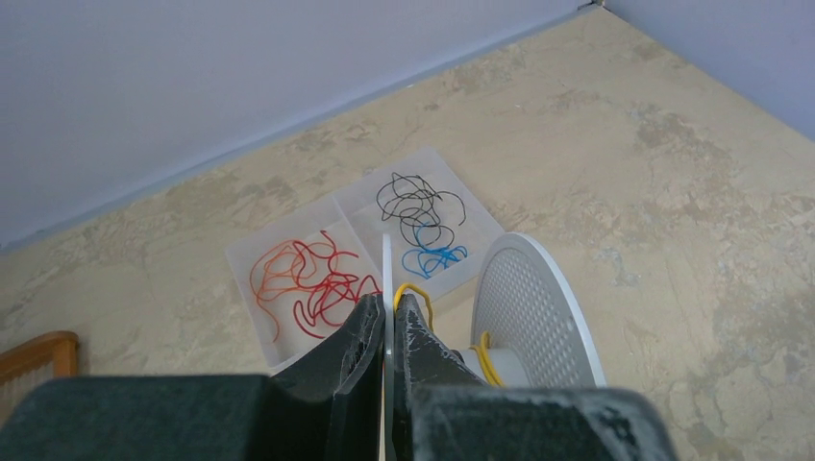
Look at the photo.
Q: What's the remaining forward stroke to the white perforated spool at (528, 312) in cm?
A: 1.8 cm.
Q: In this picture, the white perforated spool at (528, 312) is left of the gripper or right?
A: Right.
